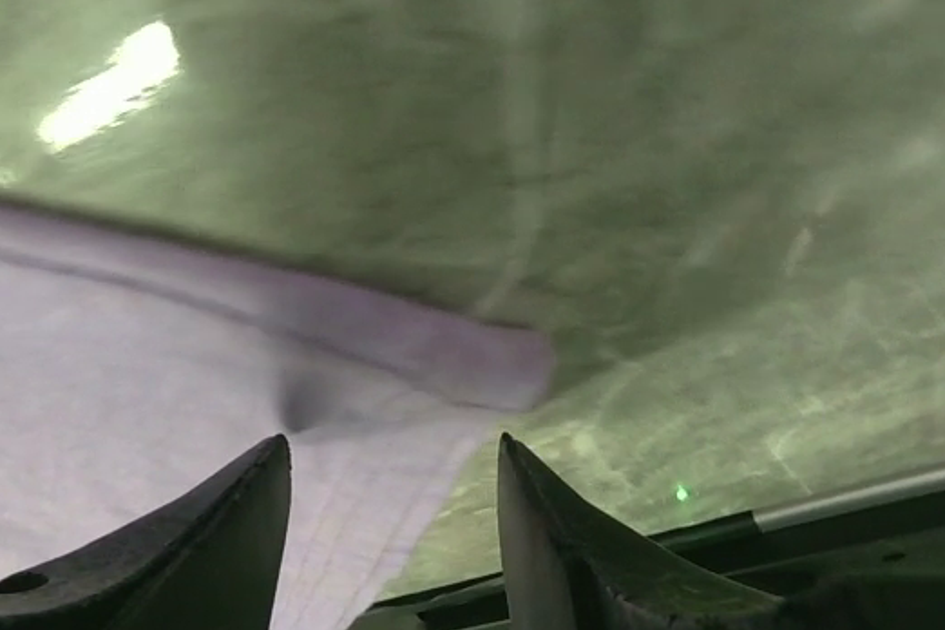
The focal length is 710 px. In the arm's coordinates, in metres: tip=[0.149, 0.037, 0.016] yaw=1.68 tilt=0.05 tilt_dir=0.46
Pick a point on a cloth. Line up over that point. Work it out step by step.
Cloth: pixel (37, 373)
Where the gripper would land: (390, 418)
Offset right in the image ≈ -0.068 m
Offset up in the image ≈ 0.020 m
Image right, in the arm's axes = (cos(yaw), sin(yaw)) = (cos(1.68), sin(1.68)) = (-0.109, 0.994)
Image up, in the arm's axes = (-sin(yaw), cos(yaw)) = (-0.994, -0.109)
Move = offset right × image right + offset up × image up = -0.068 × (-0.109, 0.994) + 0.020 × (-0.994, -0.109) = (-0.012, -0.070) m
Goal = tip + move = (0.149, 0.037) + (-0.012, -0.070) = (0.137, -0.033) m
Length of the move = √((-0.012)² + (-0.070)²) = 0.071 m
Lined up to begin with (within 0.02 m)? 0.071 ≥ 0.02, so no
